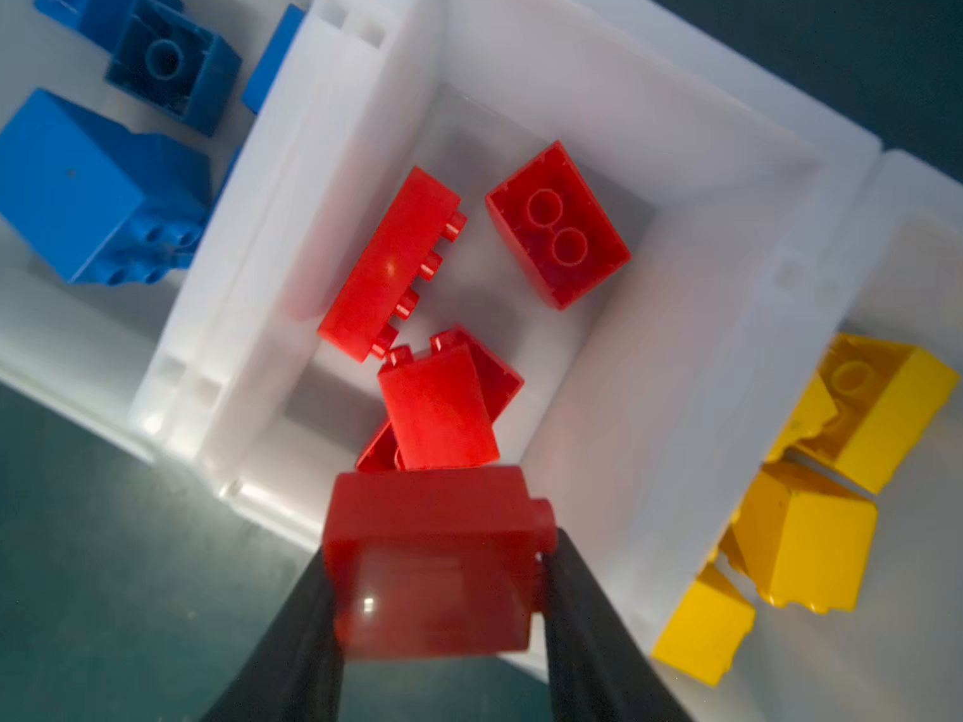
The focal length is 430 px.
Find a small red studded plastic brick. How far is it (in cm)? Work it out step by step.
Location: (567, 245)
Edge pixels: (519, 171), (593, 287)
Size in pixels = √((593 - 519)² + (287 - 171)²) = 138 px
Actual size ≈ 4.8 cm
Depth = focal length × actual size / size in pixels = 430 × 4.8 / 138 = 15.0 cm
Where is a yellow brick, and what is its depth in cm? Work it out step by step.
Location: (706, 631)
Edge pixels: (683, 671), (733, 587)
Size in pixels = √((733 - 683)² + (671 - 587)²) = 98 px
Actual size ≈ 3.5 cm
Depth = focal length × actual size / size in pixels = 430 × 3.5 / 98 = 15.4 cm
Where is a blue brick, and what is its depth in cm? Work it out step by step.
Location: (103, 193)
Edge pixels: (58, 273), (116, 122)
Size in pixels = √((116 - 58)² + (273 - 122)²) = 162 px
Actual size ≈ 4.5 cm
Depth = focal length × actual size / size in pixels = 430 × 4.5 / 162 = 11.9 cm
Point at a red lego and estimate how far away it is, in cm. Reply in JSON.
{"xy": [432, 541], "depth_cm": 7.3}
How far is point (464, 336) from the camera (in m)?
0.155
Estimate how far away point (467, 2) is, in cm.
12.0
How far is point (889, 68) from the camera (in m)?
0.174
